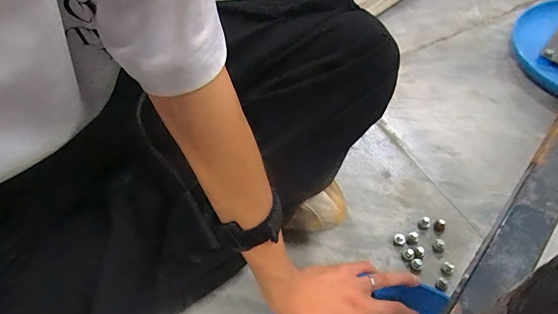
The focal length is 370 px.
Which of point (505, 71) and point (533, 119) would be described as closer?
point (533, 119)

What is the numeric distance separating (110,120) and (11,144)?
143 millimetres

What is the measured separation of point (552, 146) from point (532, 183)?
6.1 centimetres

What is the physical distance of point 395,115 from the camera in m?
0.62

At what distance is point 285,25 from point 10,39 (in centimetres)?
27.6

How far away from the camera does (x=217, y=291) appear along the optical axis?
1.513 ft

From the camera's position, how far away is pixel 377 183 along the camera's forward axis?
54.3cm

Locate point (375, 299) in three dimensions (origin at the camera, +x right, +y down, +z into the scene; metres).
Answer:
(0.105, 0.154, 0.400)

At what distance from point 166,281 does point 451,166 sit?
424mm

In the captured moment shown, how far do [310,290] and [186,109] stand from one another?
0.797ft

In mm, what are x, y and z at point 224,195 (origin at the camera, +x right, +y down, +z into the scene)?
(-44, 30, 295)

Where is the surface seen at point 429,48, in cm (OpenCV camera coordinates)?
(28.9, -20.8, 70.9)

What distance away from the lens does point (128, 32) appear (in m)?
0.23

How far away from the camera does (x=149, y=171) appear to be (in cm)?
40.9

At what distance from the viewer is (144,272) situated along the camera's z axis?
394 millimetres

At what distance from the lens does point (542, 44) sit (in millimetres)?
764

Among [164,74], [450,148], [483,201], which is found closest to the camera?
[164,74]

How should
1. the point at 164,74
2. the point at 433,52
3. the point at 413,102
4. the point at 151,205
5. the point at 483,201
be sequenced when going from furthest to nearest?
the point at 433,52 → the point at 413,102 → the point at 483,201 → the point at 151,205 → the point at 164,74

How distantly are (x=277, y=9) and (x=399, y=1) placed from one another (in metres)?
0.49

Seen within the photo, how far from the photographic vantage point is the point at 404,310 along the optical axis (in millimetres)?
401

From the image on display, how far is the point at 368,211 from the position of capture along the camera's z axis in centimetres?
51.7

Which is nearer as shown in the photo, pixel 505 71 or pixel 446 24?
pixel 505 71

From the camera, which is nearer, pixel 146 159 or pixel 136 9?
pixel 136 9
